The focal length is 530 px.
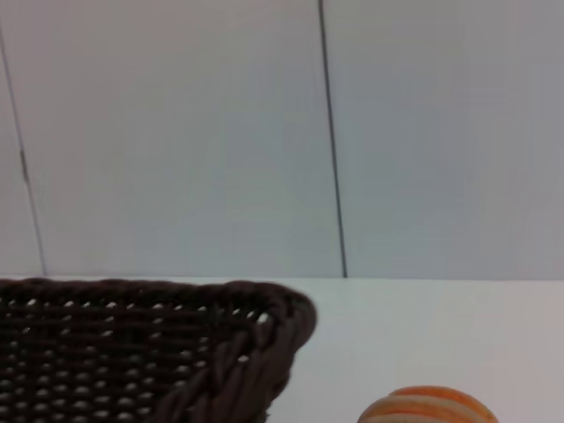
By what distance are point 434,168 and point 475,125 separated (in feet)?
0.21

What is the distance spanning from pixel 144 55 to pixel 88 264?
0.31 m

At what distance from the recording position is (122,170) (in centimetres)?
71.8

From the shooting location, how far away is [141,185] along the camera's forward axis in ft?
2.35

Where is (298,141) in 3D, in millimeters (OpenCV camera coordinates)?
(12, -86, 643)

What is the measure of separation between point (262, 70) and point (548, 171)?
338mm

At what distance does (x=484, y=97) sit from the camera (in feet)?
1.89

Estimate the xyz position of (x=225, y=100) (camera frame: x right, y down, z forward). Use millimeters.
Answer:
(-77, -138, 653)

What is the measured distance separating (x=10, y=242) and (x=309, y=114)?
1.614 ft

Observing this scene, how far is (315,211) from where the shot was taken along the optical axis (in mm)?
664

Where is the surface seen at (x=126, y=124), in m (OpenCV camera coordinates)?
(-0.210, -0.115, 0.697)

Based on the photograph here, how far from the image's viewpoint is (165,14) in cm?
64.3

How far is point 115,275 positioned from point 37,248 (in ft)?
0.42

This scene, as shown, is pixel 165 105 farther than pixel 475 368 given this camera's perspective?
Yes

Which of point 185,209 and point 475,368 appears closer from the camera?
point 475,368

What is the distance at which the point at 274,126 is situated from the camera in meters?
0.65

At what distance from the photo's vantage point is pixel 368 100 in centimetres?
60.8

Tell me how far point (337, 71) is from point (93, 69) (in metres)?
0.31

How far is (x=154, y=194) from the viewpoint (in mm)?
716

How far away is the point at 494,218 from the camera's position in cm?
61.0
